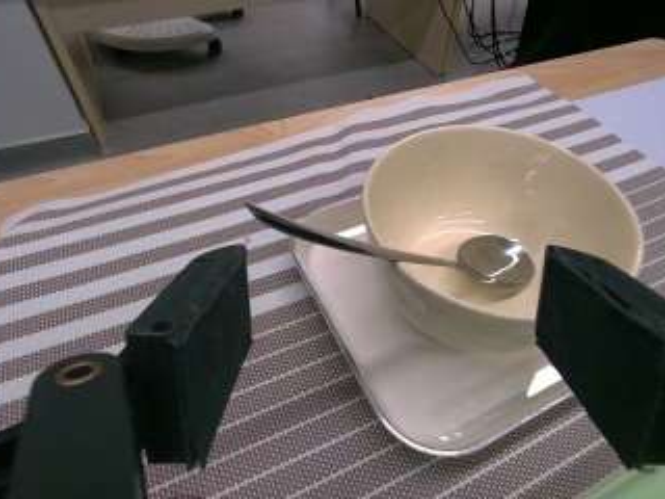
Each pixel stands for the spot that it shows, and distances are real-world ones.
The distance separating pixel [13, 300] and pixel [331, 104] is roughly 1.325 m.
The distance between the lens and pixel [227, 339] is 0.086 m.
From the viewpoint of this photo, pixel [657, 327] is 0.067 m away.
